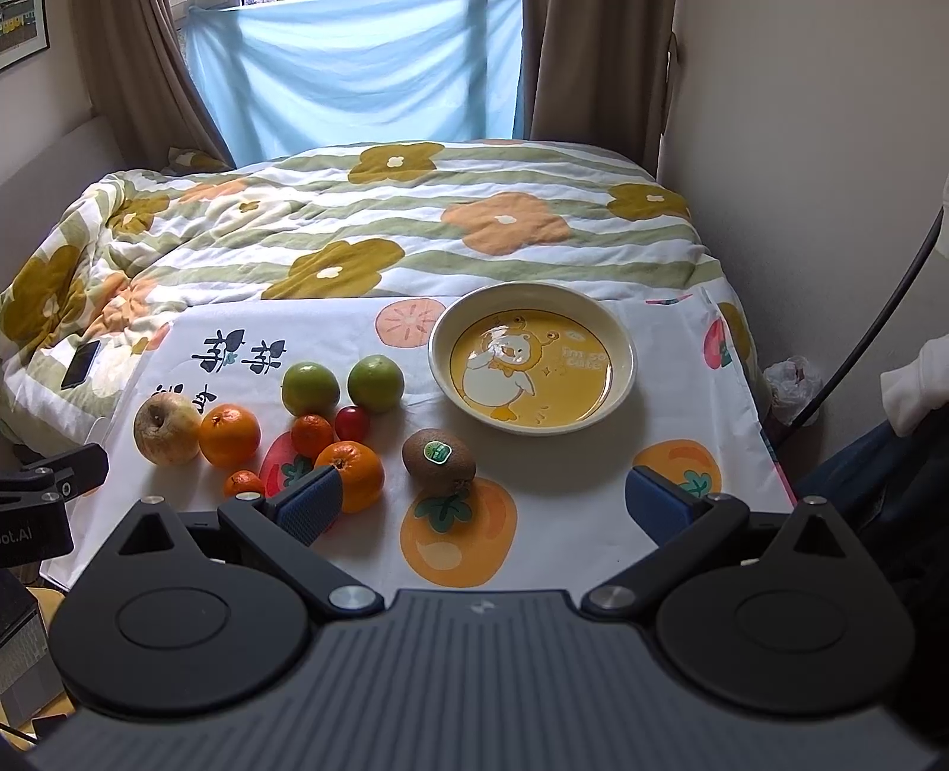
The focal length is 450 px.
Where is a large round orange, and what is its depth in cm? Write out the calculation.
Location: (360, 470)
Endpoints: (336, 442), (371, 503)
Size in pixels = √((371 - 336)² + (503 - 442)²) = 70 px
Real size ≈ 5.5 cm
Depth = focal length · real size / size in pixels = 450 · 5.5 / 70 = 35.4 cm
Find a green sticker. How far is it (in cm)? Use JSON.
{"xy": [436, 451], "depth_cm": 34.0}
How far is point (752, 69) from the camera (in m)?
0.738
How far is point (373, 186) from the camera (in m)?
1.099
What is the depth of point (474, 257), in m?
0.872
